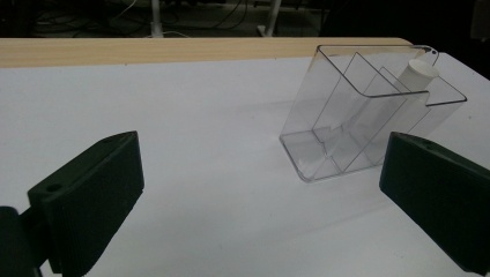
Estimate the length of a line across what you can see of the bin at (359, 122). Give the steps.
Actual span ≈ 16.4 cm
Opposite edges: (283, 145), (437, 52)
Span in the image = √((437 − 283)² + (145 − 52)²) = 180 px
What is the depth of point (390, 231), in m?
0.211
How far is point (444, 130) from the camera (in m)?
0.322
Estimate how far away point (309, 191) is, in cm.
22.3
